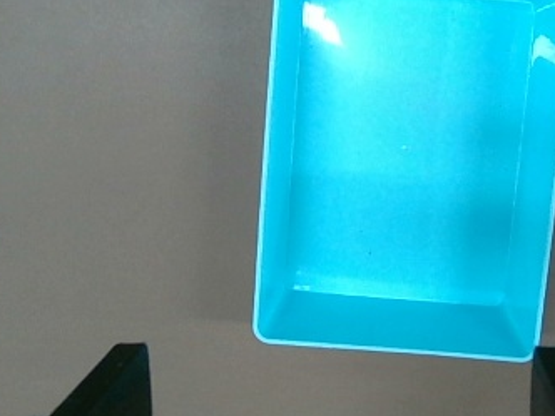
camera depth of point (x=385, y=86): 60.3cm
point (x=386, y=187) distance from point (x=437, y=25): 16.3cm
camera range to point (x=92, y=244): 68.1cm
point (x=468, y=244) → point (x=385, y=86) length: 17.7cm
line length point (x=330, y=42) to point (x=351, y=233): 18.6cm
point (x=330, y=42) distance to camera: 60.1cm
